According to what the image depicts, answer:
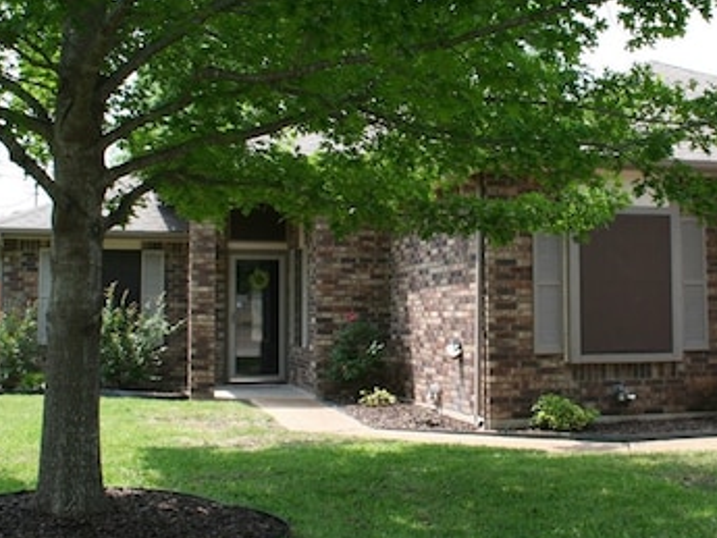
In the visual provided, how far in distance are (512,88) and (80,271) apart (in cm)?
310

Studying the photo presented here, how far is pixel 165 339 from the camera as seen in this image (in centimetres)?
1841

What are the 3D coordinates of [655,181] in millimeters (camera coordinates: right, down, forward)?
(2076, -607, 7322)

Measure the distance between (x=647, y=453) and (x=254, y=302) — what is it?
32.3 feet

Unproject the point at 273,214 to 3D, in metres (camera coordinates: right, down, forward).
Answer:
(-1.48, -0.95, 18.85)

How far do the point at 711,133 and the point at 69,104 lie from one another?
446 cm

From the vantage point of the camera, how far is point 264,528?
7158 mm

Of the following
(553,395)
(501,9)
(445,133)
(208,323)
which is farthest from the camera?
(208,323)

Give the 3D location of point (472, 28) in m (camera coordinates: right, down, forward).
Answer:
(0.66, -1.39, 6.07)

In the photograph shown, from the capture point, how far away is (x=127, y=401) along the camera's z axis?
15422 millimetres

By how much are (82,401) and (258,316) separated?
11.9m

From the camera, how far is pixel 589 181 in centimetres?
762

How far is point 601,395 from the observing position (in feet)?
40.9

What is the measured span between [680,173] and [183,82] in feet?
11.8

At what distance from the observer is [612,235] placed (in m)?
12.3

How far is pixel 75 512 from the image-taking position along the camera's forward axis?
7105 millimetres

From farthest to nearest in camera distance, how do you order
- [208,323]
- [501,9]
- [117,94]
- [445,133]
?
[208,323] > [117,94] > [445,133] > [501,9]

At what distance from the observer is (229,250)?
61.2 ft

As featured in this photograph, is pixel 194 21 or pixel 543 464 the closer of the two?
pixel 194 21

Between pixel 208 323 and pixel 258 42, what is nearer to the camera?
pixel 258 42

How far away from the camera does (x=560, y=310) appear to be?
12.2m

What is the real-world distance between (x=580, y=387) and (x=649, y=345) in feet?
3.24
